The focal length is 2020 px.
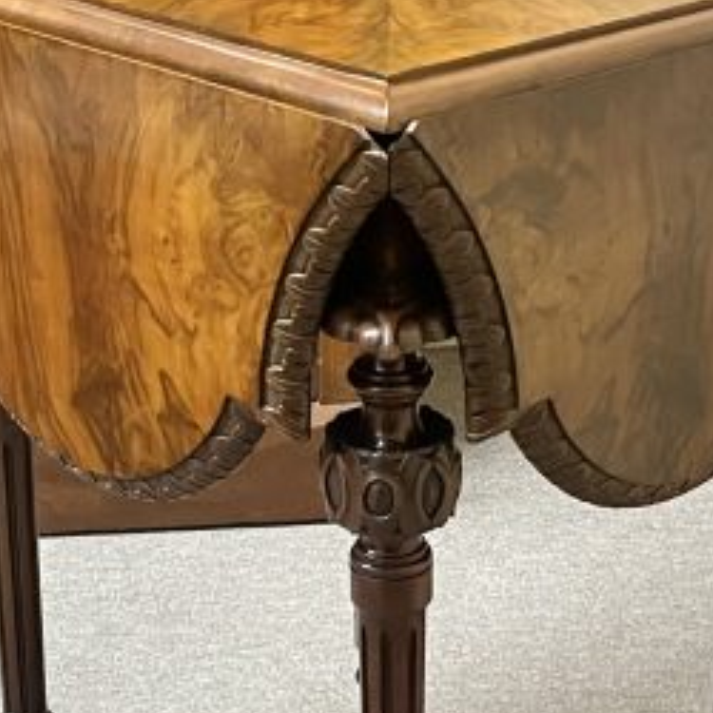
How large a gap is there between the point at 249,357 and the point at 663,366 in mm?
280

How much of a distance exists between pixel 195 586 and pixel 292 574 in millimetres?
117

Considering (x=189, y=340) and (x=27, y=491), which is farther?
(x=27, y=491)

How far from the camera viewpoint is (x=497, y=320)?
46.2 inches

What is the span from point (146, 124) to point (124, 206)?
67mm

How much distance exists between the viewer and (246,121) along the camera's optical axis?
1.17 meters

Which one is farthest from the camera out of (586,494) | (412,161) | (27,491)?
(27,491)

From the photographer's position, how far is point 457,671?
7.23 feet

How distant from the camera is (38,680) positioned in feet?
5.50

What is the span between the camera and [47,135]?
1.33 meters

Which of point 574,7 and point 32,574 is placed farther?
point 32,574

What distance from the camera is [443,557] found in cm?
245

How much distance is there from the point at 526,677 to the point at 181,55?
1.16m

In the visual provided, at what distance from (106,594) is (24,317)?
0.99 metres

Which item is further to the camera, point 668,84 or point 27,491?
point 27,491

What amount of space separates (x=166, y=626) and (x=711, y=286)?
1.11 m

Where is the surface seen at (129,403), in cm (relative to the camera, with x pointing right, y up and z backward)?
(-15, -3, -136)

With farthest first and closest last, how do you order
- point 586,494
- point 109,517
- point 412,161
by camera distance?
point 109,517 → point 586,494 → point 412,161

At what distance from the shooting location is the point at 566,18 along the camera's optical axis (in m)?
1.23

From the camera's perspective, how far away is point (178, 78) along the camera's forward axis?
3.97 ft

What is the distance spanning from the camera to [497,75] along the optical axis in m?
1.13

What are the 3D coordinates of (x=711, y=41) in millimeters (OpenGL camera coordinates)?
(219, 194, -1258)

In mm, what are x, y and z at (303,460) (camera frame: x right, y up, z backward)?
(-66, -130, -2514)
